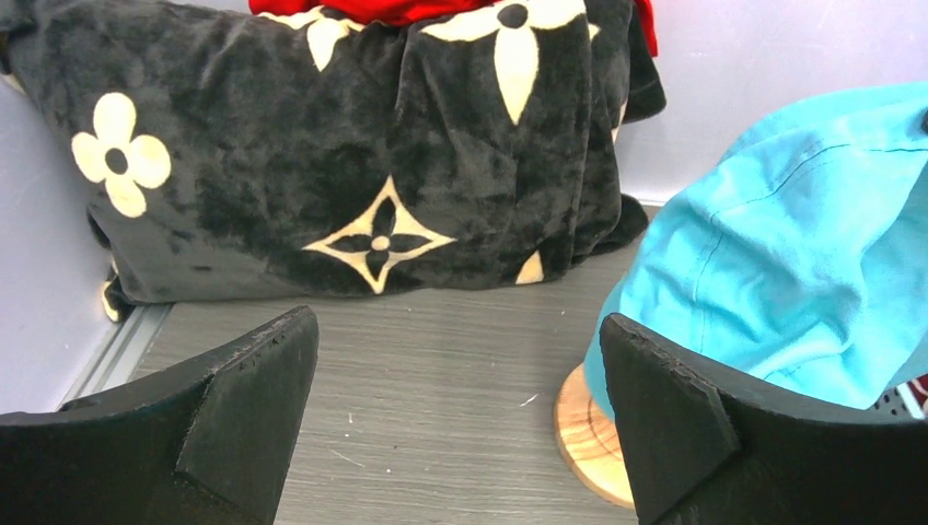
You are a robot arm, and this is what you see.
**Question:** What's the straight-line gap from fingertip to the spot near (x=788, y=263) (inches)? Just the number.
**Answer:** 6.0

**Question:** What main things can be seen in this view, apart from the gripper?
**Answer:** Patterned dark blanket, red cloth, light-blue cloth, round disc, floor, walls

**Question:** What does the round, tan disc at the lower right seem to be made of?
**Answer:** Wood

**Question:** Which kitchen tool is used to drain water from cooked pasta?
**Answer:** A colander

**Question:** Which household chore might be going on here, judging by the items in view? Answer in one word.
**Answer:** Laundry

